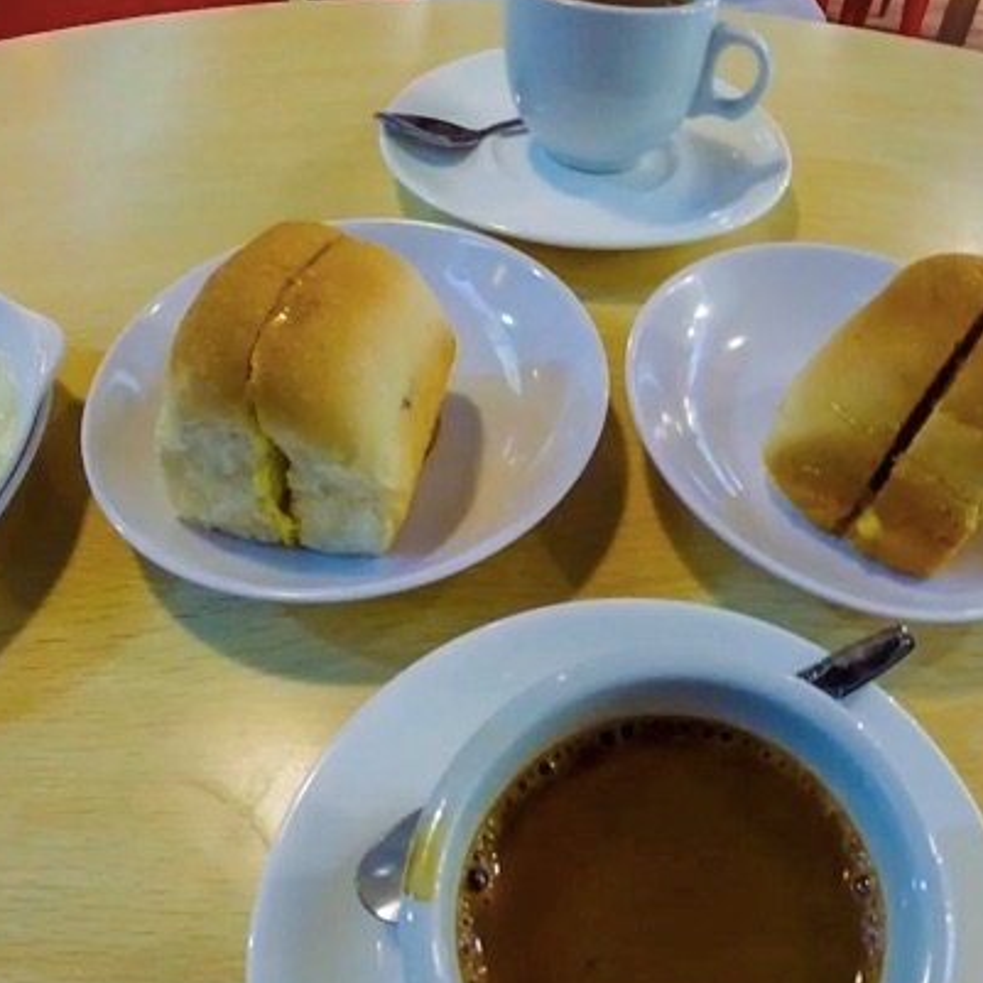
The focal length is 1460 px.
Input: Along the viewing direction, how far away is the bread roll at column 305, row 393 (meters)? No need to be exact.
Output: The camera is 0.37 meters from the bread roll at column 305, row 393.
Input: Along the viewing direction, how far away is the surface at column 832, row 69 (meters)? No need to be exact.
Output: The camera is 0.58 meters from the surface at column 832, row 69.
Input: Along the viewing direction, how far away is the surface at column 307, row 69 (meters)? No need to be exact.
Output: The camera is 0.56 meters from the surface at column 307, row 69.
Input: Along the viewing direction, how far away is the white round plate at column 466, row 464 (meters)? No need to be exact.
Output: The camera is 0.42 meters from the white round plate at column 466, row 464.
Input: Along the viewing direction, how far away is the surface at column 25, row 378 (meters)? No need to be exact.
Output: The camera is 0.42 meters from the surface at column 25, row 378.
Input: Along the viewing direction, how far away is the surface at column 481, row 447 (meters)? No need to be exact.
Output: The camera is 0.43 meters from the surface at column 481, row 447.
